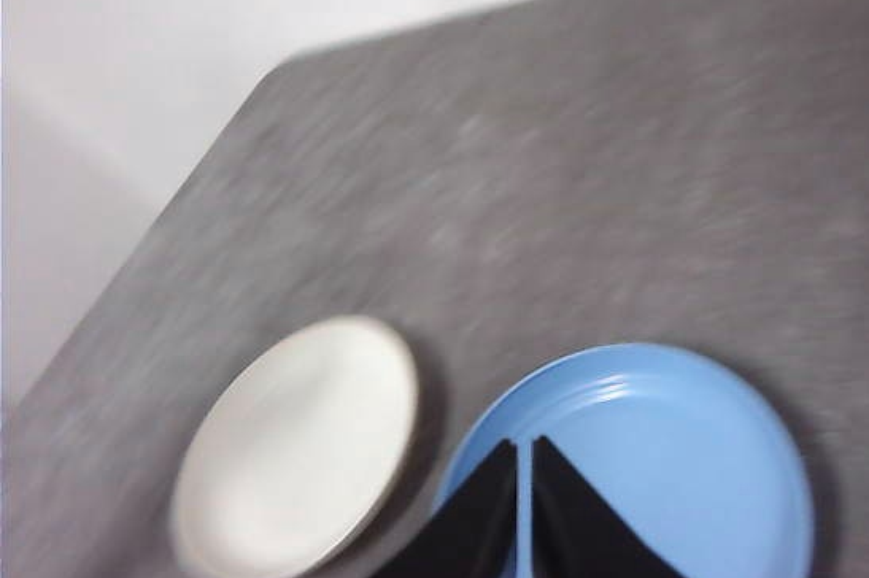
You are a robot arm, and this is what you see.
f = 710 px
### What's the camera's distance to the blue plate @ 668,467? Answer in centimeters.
~38.2 centimeters

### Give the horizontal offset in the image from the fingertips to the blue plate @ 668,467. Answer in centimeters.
Right by 7.8 centimeters

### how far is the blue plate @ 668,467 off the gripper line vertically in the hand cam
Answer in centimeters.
Down by 15.4 centimeters

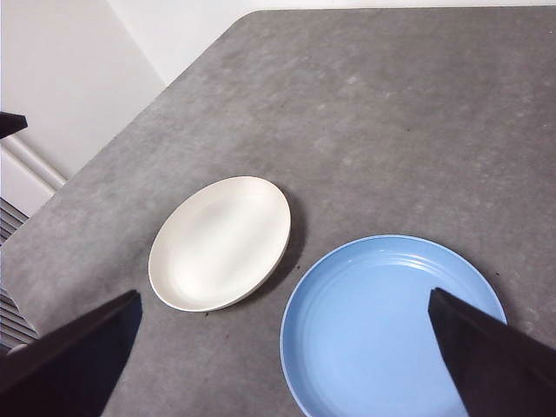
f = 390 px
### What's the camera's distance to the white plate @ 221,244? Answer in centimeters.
~51.7 centimeters

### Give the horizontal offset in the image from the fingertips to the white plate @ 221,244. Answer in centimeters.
Left by 8.3 centimeters

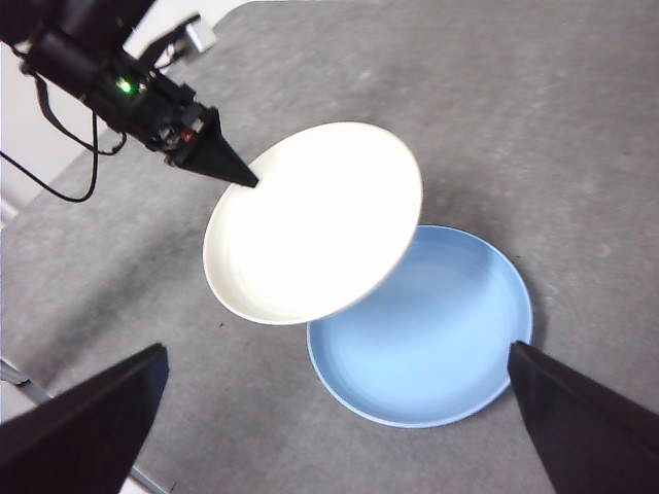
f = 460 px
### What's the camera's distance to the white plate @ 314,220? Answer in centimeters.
~40.7 centimeters

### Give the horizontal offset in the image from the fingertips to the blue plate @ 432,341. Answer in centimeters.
Right by 8.5 centimeters

